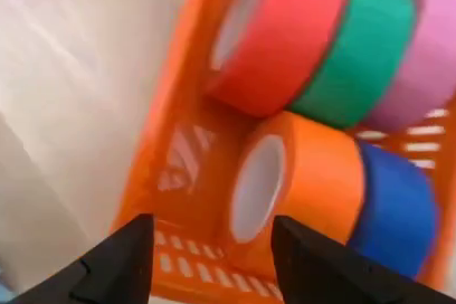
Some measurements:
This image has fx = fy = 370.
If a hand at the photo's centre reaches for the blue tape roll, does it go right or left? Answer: right
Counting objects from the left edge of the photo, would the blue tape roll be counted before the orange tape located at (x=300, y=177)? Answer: no
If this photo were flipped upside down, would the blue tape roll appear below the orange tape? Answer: no
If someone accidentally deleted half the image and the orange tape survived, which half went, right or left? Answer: left
